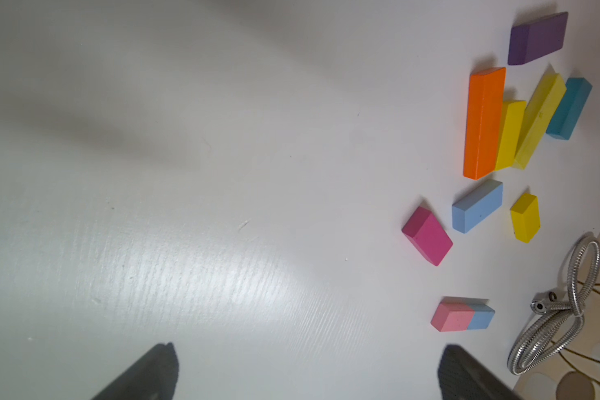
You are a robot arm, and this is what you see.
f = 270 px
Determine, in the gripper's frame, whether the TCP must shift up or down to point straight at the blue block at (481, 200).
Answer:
down
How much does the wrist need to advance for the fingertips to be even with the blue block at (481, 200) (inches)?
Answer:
7.4 inches
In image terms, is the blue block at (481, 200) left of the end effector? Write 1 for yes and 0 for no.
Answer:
0
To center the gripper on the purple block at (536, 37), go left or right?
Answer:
right
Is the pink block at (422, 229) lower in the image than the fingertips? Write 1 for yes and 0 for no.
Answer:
0
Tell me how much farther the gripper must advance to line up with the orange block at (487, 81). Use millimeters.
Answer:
183 millimeters
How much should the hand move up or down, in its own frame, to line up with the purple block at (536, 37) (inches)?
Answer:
up: 4.0 inches
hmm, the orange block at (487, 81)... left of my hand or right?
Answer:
right
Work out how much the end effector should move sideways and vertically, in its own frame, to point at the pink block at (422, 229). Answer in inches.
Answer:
right: 4.0 inches, down: 1.7 inches
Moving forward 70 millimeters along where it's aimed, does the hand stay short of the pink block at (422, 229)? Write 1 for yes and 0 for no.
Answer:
1
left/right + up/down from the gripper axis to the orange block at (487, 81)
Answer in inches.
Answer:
right: 5.9 inches, up: 2.8 inches
